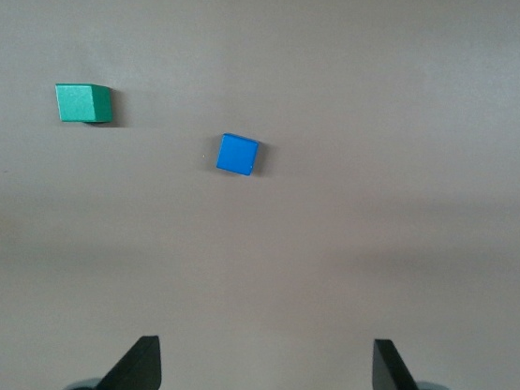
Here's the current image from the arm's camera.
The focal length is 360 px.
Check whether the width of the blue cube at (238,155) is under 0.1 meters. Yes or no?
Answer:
Yes.
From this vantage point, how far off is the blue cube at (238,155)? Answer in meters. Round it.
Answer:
0.51 meters.
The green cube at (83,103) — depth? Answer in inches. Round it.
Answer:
19 inches.
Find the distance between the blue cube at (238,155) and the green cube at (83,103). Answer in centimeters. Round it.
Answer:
22 centimeters.
